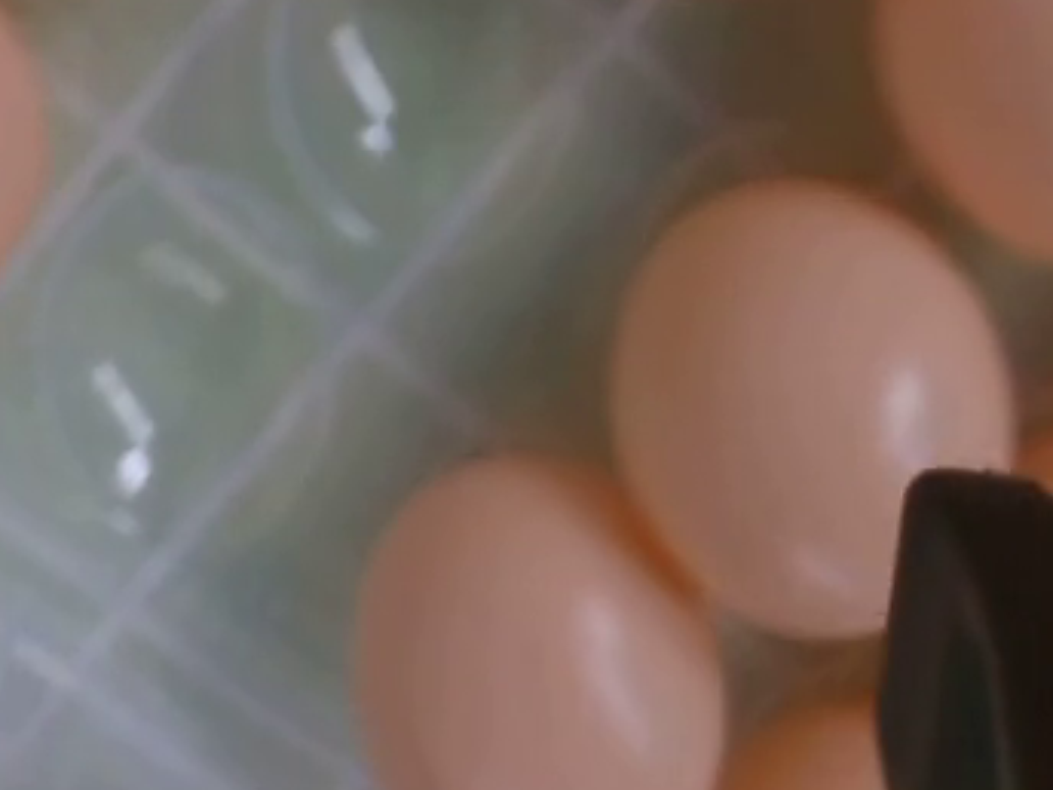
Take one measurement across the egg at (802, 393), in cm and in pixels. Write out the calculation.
Physical size ≈ 4.6 cm
Opposite edges: (674, 557), (926, 237)
Size in the image = sqrt((926 - 674)^2 + (557 - 237)^2) = 407 px
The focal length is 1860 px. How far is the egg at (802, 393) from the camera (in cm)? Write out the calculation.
Distance from the camera = focal length * physical size / size in the image = 1860 * 4.6 / 407 = 21.0 cm
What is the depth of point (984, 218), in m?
0.207
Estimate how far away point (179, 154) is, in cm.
23.3
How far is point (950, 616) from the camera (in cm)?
9.7
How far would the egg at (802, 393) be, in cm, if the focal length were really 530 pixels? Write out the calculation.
Distance from the camera = focal length * physical size / size in the image = 530 * 4.6 / 407 = 6.0 cm
